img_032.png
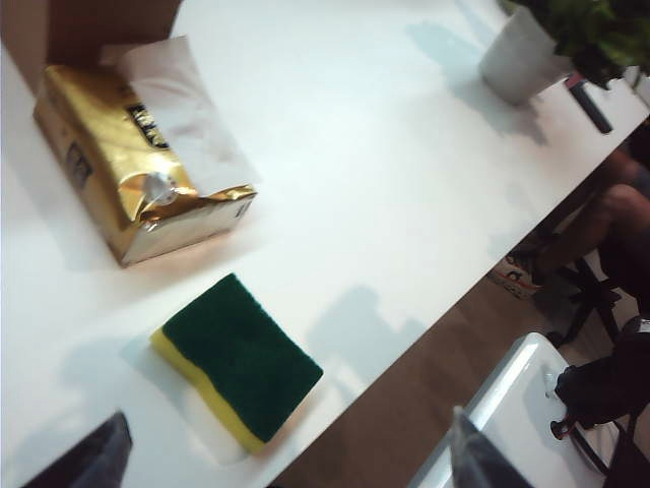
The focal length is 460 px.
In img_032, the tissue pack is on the left.
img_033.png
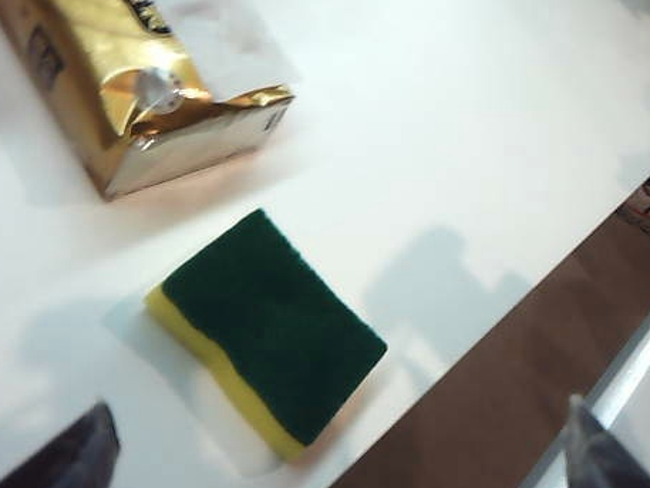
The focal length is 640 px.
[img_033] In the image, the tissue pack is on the left.
